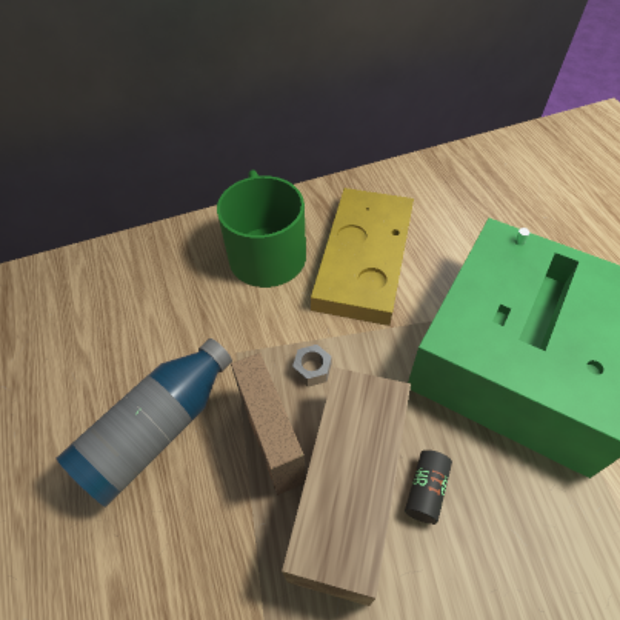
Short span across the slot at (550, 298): 0.021 m
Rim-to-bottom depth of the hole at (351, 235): 0.004 m
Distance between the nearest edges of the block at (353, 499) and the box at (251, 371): 0.005 m
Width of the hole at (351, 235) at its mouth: 0.032 m
